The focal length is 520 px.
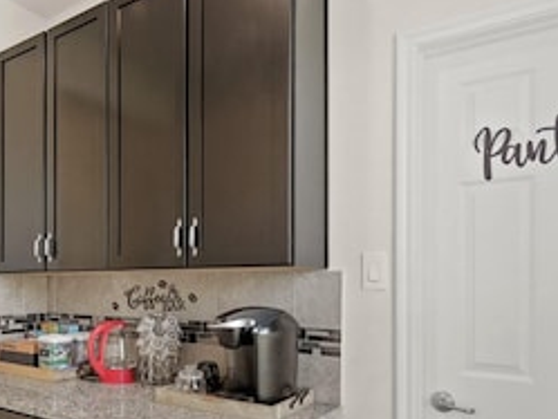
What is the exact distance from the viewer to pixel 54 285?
266cm

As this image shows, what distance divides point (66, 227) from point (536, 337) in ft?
5.78

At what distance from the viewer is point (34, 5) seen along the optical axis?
2.66 meters

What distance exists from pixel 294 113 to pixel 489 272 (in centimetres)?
77

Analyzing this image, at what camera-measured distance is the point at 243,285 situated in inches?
82.7

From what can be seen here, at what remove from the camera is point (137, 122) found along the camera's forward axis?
6.60ft

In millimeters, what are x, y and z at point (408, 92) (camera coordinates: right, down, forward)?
(381, -358, 1889)

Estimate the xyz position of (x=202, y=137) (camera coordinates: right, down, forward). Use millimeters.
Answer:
(-292, -240, 1858)

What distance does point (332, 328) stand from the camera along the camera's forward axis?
189 cm

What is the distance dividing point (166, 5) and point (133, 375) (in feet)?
4.87

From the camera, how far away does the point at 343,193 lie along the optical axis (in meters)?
1.94

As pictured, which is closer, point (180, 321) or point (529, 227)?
point (529, 227)

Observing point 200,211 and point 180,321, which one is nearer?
point 200,211

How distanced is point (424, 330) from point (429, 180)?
19.2 inches

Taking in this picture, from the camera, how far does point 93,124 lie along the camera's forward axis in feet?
6.97

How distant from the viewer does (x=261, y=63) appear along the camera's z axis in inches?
70.2

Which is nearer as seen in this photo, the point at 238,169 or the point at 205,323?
the point at 238,169

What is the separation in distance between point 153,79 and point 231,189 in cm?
56

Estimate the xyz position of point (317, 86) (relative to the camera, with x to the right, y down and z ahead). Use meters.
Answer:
(0.09, -0.41, 1.94)

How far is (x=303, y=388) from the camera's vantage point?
1870 mm

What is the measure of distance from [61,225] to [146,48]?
82 centimetres
